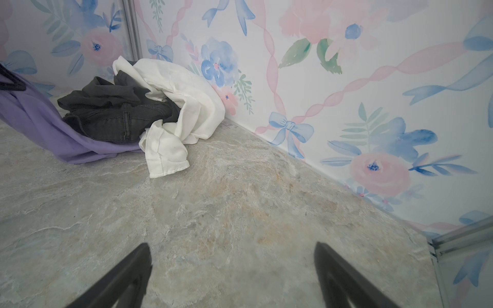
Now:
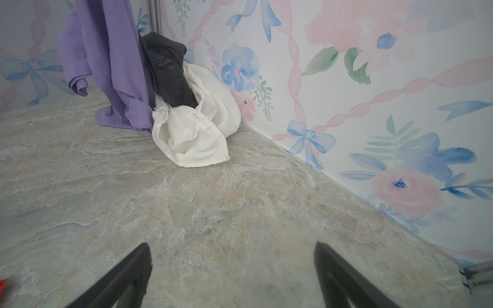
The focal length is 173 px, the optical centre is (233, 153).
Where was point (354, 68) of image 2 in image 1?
[326, 59]
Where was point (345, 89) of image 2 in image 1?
[319, 80]
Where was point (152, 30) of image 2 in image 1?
[127, 28]
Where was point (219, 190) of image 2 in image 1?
[203, 184]
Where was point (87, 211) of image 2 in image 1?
[68, 215]
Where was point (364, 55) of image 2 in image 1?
[335, 46]
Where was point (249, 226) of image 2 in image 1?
[233, 217]
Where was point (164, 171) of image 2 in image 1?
[146, 170]
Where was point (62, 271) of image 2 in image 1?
[44, 276]
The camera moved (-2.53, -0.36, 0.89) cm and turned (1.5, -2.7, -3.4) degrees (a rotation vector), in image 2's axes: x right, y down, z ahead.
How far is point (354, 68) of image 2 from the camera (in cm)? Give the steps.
In image 1: (326, 59)
Lens distortion: small, but non-square pixels can throw off triangulation
Depth ≈ 40.3 cm
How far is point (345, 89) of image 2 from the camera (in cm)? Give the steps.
In image 1: (319, 80)
Lens distortion: small
Without the rotation = (319, 80) rotated by (-1.5, 2.7, 3.4) degrees = (333, 89)
Parallax in x = 333 - 345 = -12 px
Pixels from centre = 333 - 233 = 100 px
Depth = (focal length × move right - pixels from centre × move ahead) / parallax = (173 × (-2.53) - 100 × 0.89) / (-12) = (-437.69 - 89) / (-12) = -526.69 / (-12) = 43.9 cm
